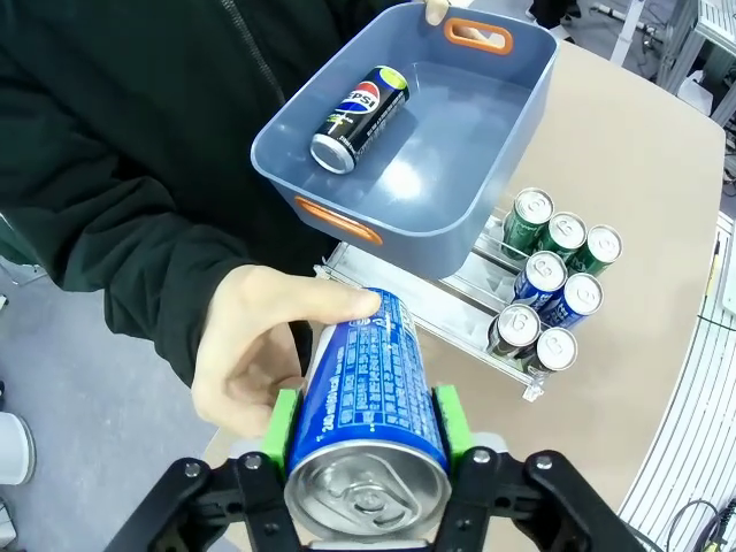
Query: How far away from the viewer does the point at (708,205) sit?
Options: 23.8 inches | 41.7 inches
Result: 23.8 inches
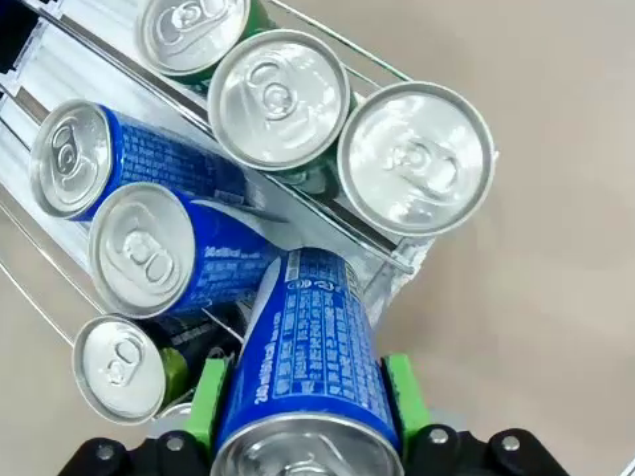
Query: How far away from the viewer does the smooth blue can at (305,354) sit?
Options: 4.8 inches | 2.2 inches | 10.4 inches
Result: 4.8 inches
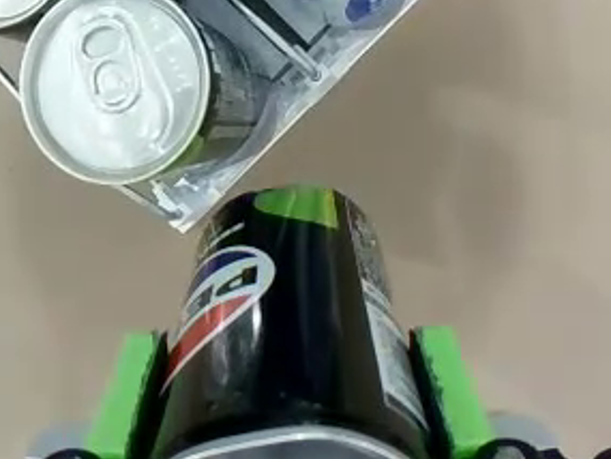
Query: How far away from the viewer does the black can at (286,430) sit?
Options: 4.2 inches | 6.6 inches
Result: 4.2 inches
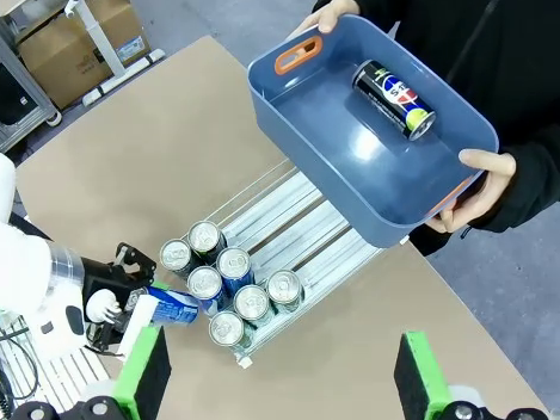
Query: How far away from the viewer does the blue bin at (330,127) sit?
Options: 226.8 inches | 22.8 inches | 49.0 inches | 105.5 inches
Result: 22.8 inches
